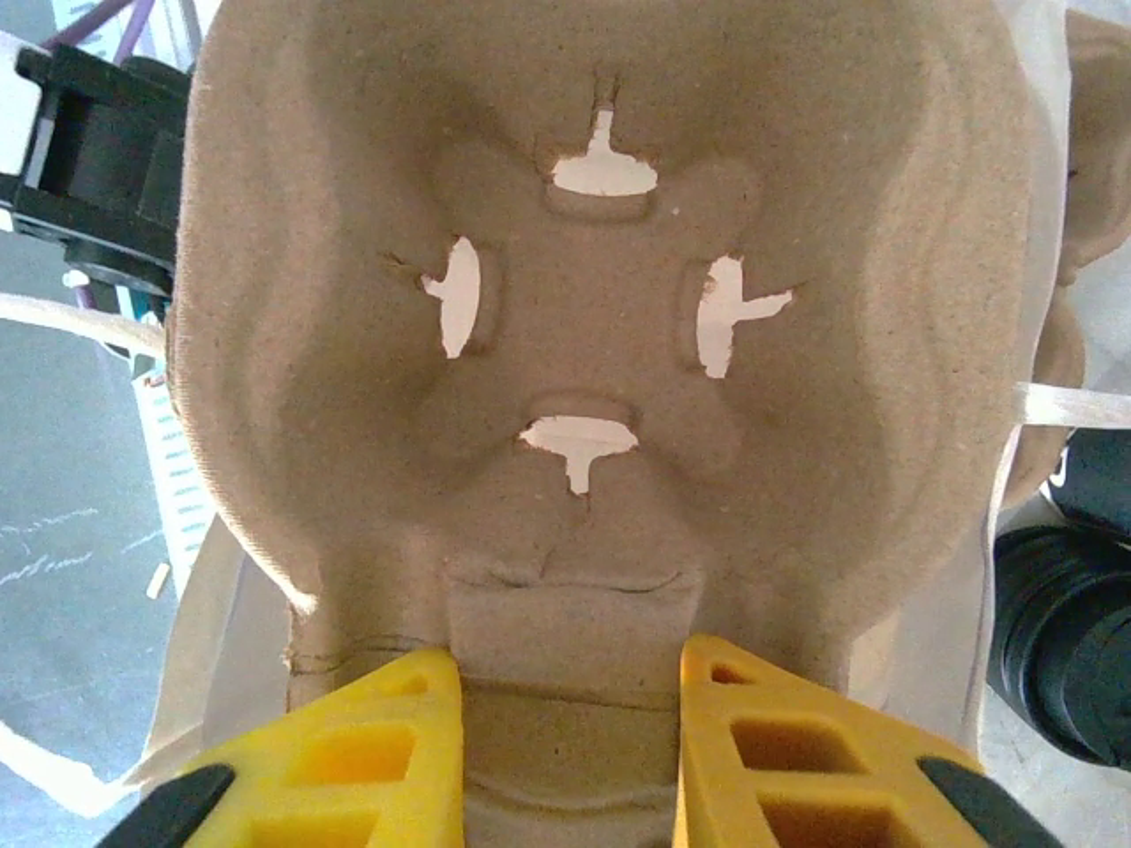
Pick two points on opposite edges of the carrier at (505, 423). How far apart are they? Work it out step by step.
True span: about 10.7 cm
Opposite edges: (182, 423), (1008, 423)
Span in the image = 1008 - 182 = 826 px
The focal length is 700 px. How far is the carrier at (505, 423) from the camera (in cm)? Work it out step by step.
Depth = focal length * true span / span in the image = 700 * 10.7 / 826 = 9.1 cm
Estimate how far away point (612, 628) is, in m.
0.094
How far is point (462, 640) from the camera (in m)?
0.095
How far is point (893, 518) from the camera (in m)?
0.094
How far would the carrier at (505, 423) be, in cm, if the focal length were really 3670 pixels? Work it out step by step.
Depth = focal length * true span / span in the image = 3670 * 10.7 / 826 = 47.5 cm
